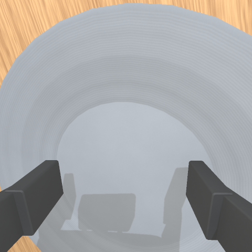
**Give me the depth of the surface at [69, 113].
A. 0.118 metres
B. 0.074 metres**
A.

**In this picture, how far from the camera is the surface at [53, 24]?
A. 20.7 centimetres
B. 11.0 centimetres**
B.

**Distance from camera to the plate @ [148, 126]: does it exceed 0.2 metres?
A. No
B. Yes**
A.

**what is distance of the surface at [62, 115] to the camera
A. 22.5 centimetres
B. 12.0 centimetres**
B.

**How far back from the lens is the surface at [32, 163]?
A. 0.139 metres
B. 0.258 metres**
A.

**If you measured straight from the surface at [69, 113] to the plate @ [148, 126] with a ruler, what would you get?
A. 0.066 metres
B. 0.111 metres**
A.

